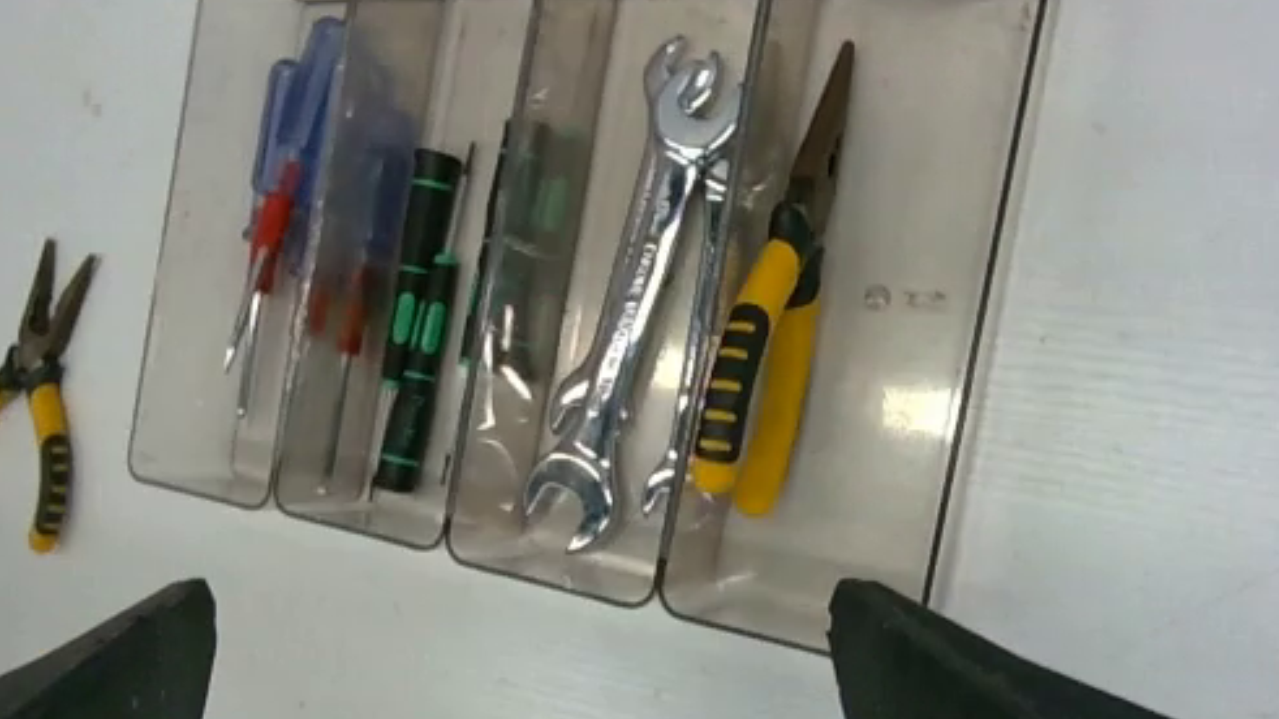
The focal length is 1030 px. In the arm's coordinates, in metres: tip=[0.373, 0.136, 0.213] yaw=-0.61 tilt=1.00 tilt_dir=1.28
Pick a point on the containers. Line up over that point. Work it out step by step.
Containers: at (975, 128)
Spot straight below the gripper: (813, 564)
Error right in the image: about 0.059 m
Error up in the image: about 0.146 m
Image right, in the arm's axes = (cos(yaw), sin(yaw)) = (cos(-0.61), sin(-0.61)) = (0.820, -0.573)
Image up, in the arm's axes = (-sin(yaw), cos(yaw)) = (0.573, 0.820)
Move = error right * image right + error up * image up = 0.059 * (0.820, -0.573) + 0.146 * (0.573, 0.820) = (0.132, 0.086) m
New position = tip + move = (0.373, 0.136) + (0.132, 0.086) = (0.505, 0.222) m
Length of the move = sqrt(0.132^2 + 0.086^2) = 0.158 m
Lined up already (within 0.02 m)? 0.158 >= 0.02, so no
